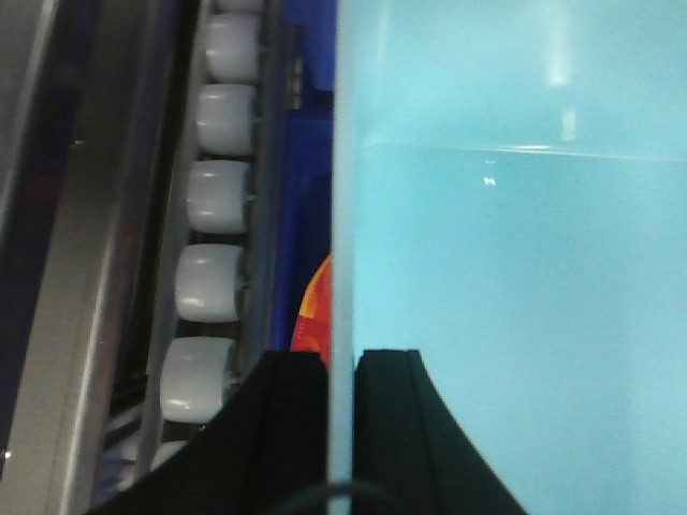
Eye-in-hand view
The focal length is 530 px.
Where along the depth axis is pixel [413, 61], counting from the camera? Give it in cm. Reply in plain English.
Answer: Relative to the camera, pixel [413, 61] sits at a depth of 18.6 cm.
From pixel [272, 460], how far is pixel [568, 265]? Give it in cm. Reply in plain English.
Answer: distance from pixel [272, 460] to pixel [568, 265] is roughly 16.7 cm
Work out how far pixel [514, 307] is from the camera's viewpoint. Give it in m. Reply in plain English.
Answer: Pixel [514, 307] has a depth from the camera of 0.204 m.
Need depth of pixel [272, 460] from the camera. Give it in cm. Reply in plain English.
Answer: The range from the camera to pixel [272, 460] is 7.6 cm.
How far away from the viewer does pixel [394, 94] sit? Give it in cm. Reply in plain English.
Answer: Seen from the camera, pixel [394, 94] lies at a depth of 20.3 cm.
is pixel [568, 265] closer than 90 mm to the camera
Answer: Nope.
